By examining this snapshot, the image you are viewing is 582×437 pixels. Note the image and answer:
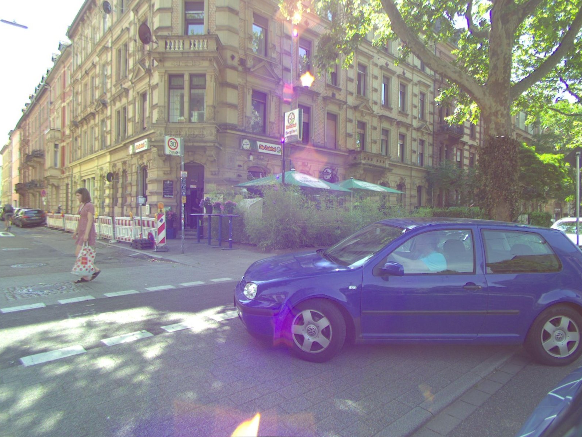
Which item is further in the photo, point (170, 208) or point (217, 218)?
point (170, 208)

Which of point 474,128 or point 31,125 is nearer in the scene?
point 474,128

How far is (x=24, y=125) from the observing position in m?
54.0

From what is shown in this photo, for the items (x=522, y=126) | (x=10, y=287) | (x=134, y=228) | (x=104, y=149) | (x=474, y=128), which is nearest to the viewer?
(x=10, y=287)

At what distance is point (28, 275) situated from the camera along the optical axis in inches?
292

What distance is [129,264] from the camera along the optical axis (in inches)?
376

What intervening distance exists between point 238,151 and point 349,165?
851 centimetres

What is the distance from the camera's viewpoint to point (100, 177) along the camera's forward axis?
81.6ft

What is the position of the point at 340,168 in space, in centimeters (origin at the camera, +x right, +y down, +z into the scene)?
(311, -307, 2319)

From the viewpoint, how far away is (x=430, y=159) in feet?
103

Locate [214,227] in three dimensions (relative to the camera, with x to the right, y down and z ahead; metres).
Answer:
(-3.09, 0.33, 14.45)

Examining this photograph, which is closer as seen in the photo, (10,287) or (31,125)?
(10,287)

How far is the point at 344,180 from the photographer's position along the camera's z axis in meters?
19.6

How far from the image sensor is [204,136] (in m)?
16.1

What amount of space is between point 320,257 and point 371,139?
22652 millimetres

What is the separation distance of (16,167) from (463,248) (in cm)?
7946

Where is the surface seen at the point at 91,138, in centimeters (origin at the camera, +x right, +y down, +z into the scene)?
(-1539, -587, 2688)

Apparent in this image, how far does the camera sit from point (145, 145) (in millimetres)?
17590

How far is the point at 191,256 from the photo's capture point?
427 inches

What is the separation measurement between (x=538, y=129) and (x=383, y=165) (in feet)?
139

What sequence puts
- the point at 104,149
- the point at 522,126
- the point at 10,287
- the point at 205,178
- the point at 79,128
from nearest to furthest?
the point at 10,287, the point at 205,178, the point at 104,149, the point at 79,128, the point at 522,126

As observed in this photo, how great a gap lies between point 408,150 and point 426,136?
9.96ft

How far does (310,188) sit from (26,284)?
13.3 metres
